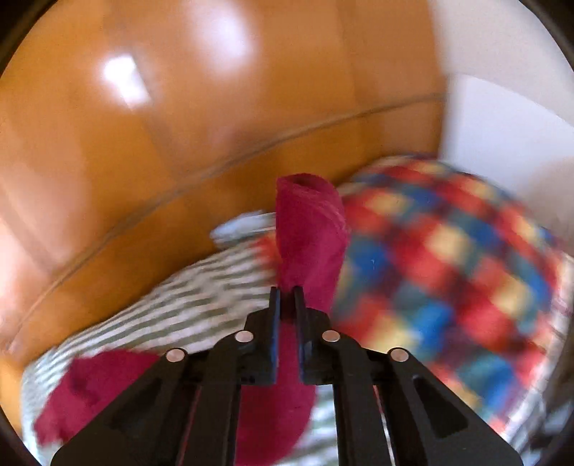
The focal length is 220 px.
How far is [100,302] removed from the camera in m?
0.382

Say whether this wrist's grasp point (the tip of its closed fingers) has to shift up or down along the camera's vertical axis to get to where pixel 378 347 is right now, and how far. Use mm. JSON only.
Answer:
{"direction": "down", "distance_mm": 63}

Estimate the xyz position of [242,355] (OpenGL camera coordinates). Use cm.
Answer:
(-1.6, -4.1, -7.1)

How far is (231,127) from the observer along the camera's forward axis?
0.326 m

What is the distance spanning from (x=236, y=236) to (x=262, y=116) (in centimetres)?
22.3

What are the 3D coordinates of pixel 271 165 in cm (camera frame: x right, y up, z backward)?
(-3.3, 14.2, -40.6)

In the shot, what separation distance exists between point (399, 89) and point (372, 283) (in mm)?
498

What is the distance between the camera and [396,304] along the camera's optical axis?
7.80 inches

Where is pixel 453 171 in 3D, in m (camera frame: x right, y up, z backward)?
(0.297, 0.125, -0.309)

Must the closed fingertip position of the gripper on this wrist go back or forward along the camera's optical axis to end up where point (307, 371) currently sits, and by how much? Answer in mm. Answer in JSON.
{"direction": "back", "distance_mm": 61}

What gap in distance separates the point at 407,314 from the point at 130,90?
452 mm

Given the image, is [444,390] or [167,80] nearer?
[444,390]

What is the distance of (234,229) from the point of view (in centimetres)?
41.1

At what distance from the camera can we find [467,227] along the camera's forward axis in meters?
0.217

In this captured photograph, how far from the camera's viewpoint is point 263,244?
33.2 centimetres

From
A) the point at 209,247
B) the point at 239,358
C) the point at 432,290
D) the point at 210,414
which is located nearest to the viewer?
the point at 210,414

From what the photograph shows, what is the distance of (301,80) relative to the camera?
1.048 feet

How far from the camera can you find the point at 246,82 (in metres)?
0.285

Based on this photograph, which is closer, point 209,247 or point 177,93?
point 177,93

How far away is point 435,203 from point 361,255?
14.0cm

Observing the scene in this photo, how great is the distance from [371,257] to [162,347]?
0.329 metres

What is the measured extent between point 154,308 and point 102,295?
20.0 cm

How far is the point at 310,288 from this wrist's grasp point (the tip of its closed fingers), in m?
0.019

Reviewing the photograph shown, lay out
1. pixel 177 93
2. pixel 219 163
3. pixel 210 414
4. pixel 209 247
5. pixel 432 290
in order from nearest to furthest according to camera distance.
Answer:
pixel 210 414, pixel 432 290, pixel 177 93, pixel 219 163, pixel 209 247

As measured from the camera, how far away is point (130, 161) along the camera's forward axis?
27.6 cm

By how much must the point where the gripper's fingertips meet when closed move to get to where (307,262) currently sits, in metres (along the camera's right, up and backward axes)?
(0.011, 0.022, -0.016)

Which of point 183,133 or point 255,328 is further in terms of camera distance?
point 183,133
